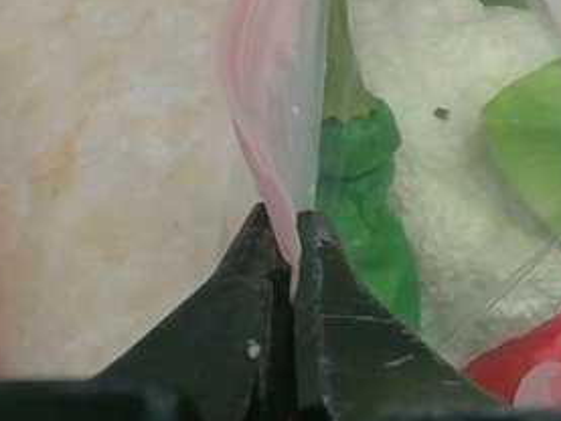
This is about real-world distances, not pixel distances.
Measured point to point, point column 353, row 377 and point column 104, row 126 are 477 mm apart.
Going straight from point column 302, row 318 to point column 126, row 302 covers 379 mm.
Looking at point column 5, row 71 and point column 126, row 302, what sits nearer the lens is point column 126, row 302.
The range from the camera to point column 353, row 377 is 80 mm.
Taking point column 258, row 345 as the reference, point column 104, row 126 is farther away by 449 mm.
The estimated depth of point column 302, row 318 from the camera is 97 mm.
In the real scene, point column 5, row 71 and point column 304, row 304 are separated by 524 mm, point to point.
